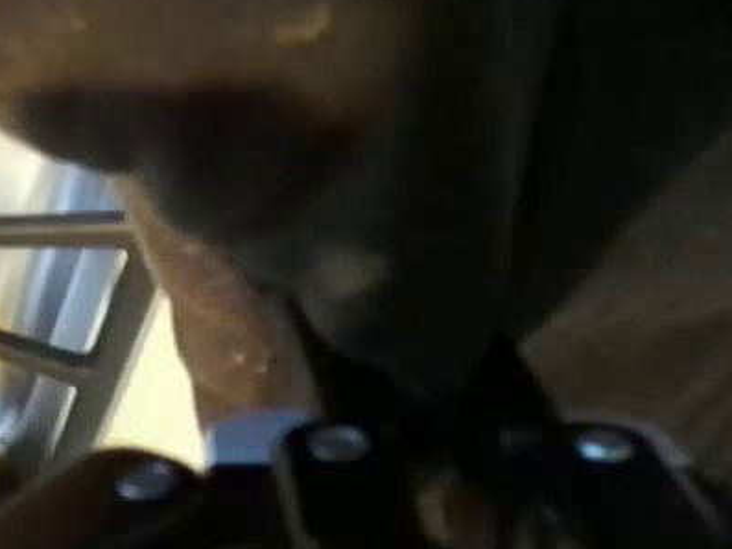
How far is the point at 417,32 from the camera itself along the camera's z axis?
0.132m

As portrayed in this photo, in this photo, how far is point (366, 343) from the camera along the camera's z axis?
0.484 ft

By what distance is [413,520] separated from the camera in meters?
0.119

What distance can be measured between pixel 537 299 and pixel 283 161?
1.88 inches

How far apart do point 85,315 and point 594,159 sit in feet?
1.081

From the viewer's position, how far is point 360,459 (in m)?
0.129

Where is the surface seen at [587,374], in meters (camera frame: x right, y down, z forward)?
(0.028, 0.013, 0.183)

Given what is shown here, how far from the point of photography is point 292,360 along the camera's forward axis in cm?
15.3

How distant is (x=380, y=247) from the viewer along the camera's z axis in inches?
5.61

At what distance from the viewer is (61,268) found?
461 mm

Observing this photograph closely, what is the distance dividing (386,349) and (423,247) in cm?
1.2

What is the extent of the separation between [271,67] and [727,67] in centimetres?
6.0

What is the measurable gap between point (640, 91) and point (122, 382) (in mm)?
351

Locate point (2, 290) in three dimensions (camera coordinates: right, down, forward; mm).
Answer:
(-130, 6, 472)

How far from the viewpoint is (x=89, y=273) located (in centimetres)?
45.8

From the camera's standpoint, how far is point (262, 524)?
0.121 meters

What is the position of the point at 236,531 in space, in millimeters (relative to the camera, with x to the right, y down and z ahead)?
(-12, 23, 122)
